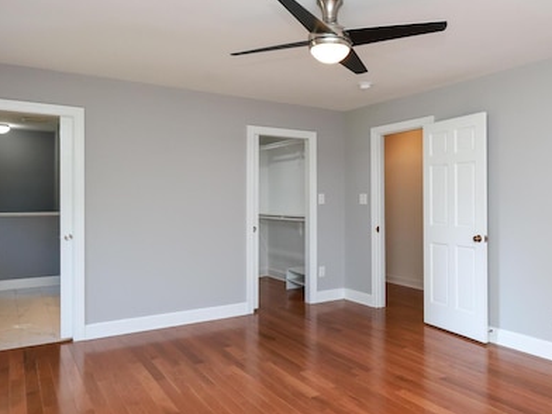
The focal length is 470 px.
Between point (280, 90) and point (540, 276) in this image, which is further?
point (280, 90)

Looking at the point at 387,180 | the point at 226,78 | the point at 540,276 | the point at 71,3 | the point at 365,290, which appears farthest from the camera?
the point at 387,180

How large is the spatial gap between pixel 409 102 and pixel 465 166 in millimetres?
1092

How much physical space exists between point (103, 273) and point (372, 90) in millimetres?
3112

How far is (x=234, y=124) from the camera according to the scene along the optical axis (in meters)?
5.05

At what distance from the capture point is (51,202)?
801 cm

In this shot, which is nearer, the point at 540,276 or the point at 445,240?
the point at 540,276

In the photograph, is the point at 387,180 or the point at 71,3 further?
the point at 387,180

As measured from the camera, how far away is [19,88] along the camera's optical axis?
13.4 ft

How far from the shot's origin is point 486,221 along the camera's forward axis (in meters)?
3.98

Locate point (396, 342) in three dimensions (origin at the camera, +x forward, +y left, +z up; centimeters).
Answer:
(407, -106, -118)

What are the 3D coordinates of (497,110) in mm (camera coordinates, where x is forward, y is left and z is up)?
(3931, -1933, 841)

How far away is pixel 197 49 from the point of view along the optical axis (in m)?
3.51

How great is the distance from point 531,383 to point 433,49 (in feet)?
8.03

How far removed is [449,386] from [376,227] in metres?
2.45

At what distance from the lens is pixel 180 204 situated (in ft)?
15.7

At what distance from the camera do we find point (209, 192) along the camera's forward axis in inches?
194

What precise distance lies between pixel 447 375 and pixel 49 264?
19.1 feet

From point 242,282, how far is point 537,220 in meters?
2.95

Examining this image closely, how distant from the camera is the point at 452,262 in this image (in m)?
4.29

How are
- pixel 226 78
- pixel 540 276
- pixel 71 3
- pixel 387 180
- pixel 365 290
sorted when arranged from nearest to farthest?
pixel 71 3 < pixel 540 276 < pixel 226 78 < pixel 365 290 < pixel 387 180

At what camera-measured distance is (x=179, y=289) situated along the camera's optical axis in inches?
189

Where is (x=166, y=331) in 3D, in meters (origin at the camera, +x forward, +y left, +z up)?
(4.58, 1.02, -1.18)
